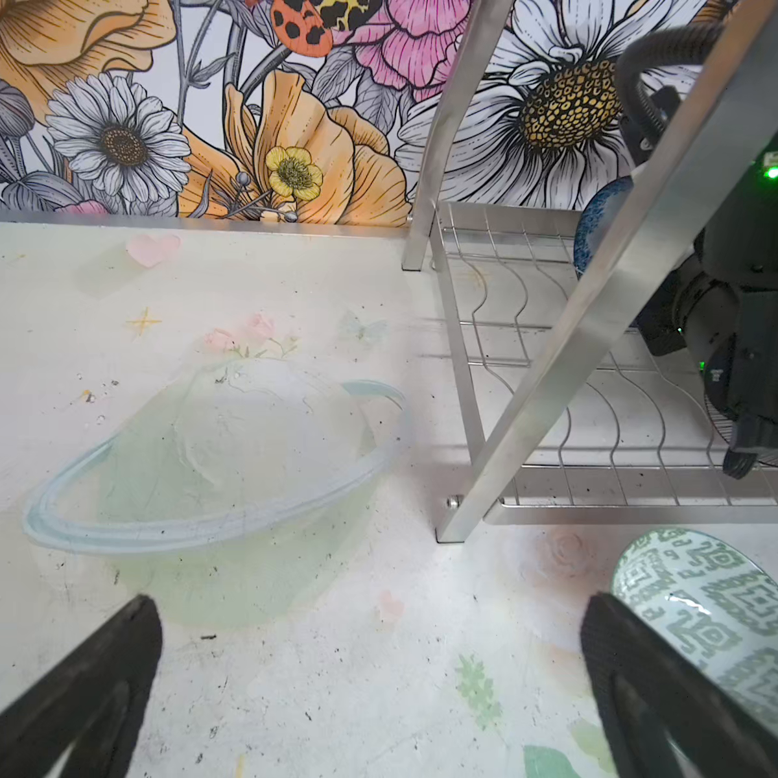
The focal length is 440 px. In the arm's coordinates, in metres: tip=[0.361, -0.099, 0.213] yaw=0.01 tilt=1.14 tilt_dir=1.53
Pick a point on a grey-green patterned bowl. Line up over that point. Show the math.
Grey-green patterned bowl: at (690, 585)
Going straight down, the gripper lands at: (336, 702)
Offset right in the picture ≈ 0.228 m
Offset up in the picture ≈ 0.056 m
Picture right, in the arm's axes = (cos(yaw), sin(yaw)) = (cos(0.01), sin(0.01)) = (1.000, 0.010)
Picture up, in the arm's axes = (-sin(yaw), cos(yaw)) = (-0.010, 1.000)
Move = offset right × picture right + offset up × picture up = 0.228 × (1.000, 0.010) + 0.056 × (-0.010, 1.000) = (0.227, 0.058) m
Goal = tip + move = (0.361, -0.099) + (0.227, 0.058) = (0.588, -0.041) m
Length of the move = √(0.227² + 0.058²) = 0.234 m
Lined up before the move (within 0.02 m)? 0.234 ≥ 0.02, so no
